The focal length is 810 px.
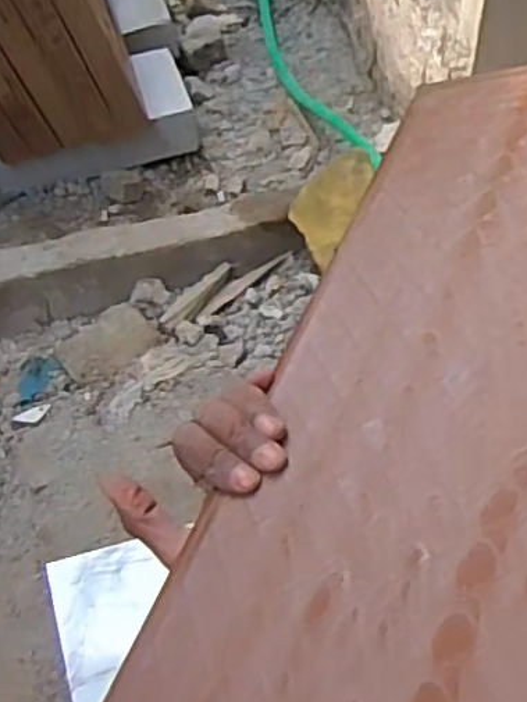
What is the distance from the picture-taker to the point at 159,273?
1137 mm

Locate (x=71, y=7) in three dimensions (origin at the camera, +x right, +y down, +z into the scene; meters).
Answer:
(-0.252, -0.440, 1.143)

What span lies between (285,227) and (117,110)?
0.316 metres

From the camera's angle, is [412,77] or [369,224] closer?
[369,224]

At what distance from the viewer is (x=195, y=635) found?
0.344m

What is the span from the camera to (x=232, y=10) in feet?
5.556

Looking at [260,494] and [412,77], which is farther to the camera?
[412,77]

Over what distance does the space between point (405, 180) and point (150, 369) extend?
1.999 ft

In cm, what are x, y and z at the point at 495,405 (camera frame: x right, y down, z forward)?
(10.4, 2.5, 36.4)

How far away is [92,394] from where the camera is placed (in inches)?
40.70

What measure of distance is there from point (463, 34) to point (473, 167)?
0.641 m

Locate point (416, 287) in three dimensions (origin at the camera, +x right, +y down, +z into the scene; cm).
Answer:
(8.0, -3.1, 43.8)

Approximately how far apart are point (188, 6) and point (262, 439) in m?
1.492

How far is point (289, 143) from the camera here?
137.8cm

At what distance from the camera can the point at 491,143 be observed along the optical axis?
0.491m

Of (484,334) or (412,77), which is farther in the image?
(412,77)

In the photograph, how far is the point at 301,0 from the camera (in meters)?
1.642

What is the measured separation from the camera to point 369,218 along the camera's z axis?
0.489 metres

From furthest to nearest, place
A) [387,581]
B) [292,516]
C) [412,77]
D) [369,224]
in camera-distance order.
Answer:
[412,77] → [369,224] → [292,516] → [387,581]

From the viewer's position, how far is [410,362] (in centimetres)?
40.4

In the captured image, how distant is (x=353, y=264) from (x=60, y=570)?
1.587ft

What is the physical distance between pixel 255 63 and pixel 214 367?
73.1 cm

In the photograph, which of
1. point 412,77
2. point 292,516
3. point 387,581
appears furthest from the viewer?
point 412,77
